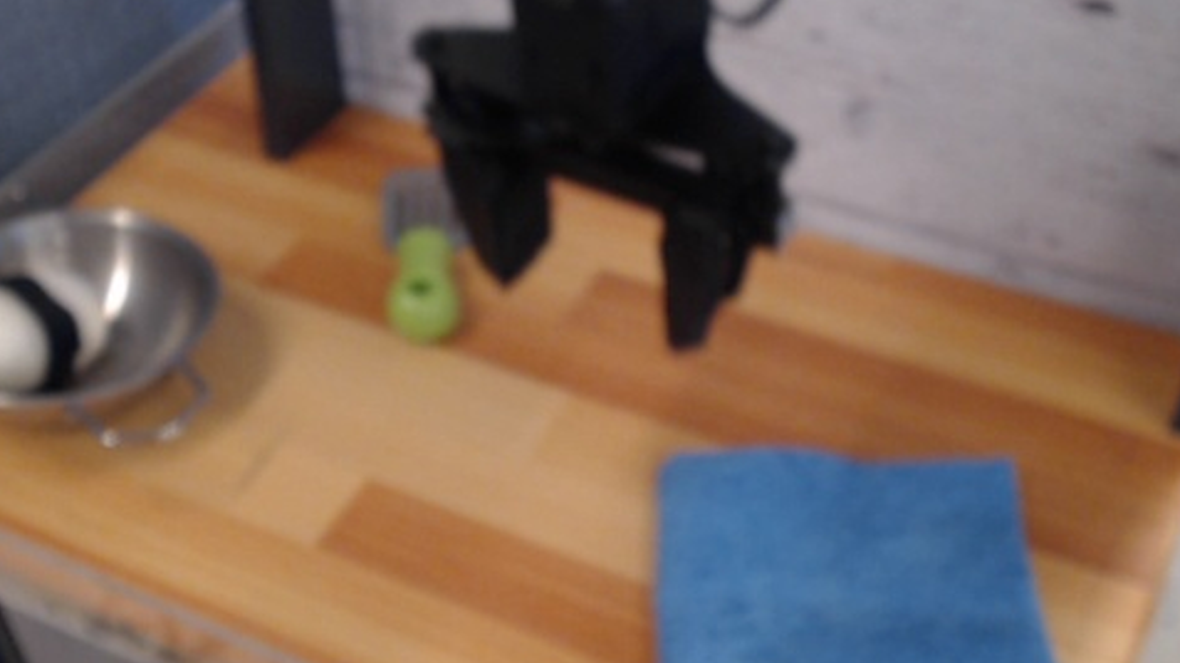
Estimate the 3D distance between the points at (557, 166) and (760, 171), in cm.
5.7
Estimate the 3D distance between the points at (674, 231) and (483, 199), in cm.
5.7
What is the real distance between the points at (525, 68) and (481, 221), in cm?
5.6
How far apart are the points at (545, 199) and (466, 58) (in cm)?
5.6
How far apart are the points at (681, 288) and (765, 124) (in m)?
0.047
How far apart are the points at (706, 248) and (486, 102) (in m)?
0.069
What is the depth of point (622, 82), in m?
0.337
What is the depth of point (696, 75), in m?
0.357
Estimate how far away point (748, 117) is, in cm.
34.5
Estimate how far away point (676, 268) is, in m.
0.365
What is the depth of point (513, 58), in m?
0.368
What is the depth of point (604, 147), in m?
0.371
